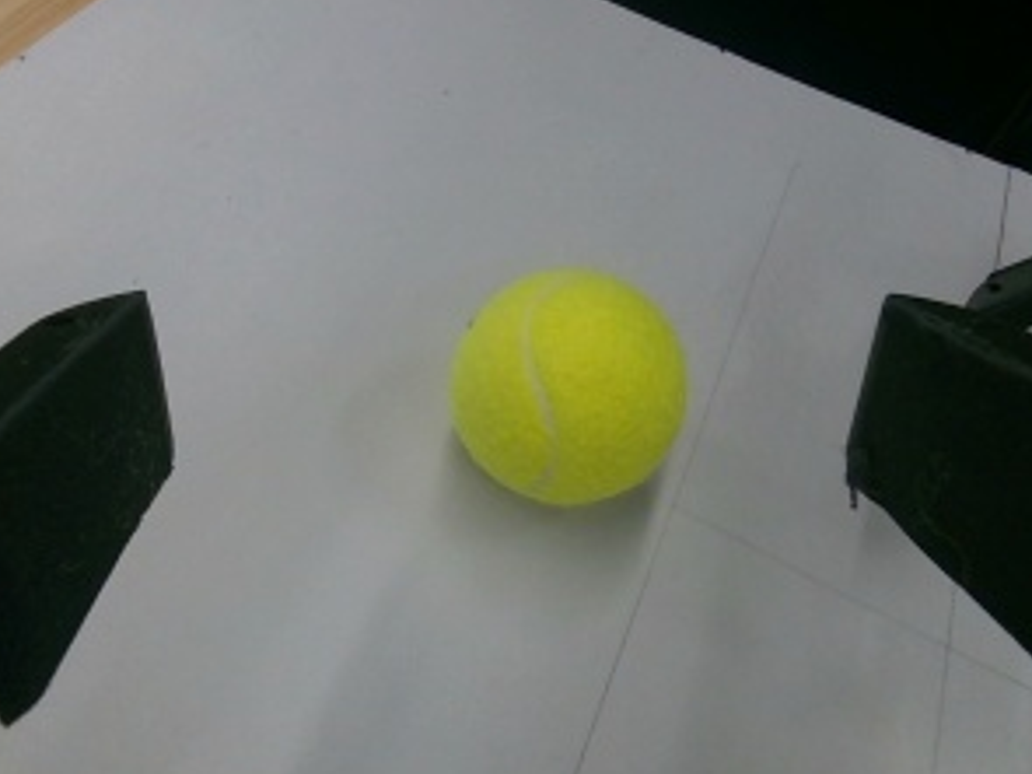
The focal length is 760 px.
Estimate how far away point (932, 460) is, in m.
0.078
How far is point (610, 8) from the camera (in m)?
0.380
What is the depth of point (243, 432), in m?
0.234
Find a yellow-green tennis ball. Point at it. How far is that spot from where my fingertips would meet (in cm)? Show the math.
Where the fingertips would meet: pixel (494, 359), depth ≈ 10.8 cm
Yellow-green tennis ball: pixel (568, 365), depth ≈ 18.9 cm
Forward = object depth − fingertip depth = 18.9 − 10.8 = 8.1 cm
Right of the fingertips ≈ 2.2 cm
Down from the fingertips ≈ -0.2 cm
Straight-line distance = √(forward² + right² + down²) = √(8.1² + 2.2² + (-0.2)²) = 8.4 cm
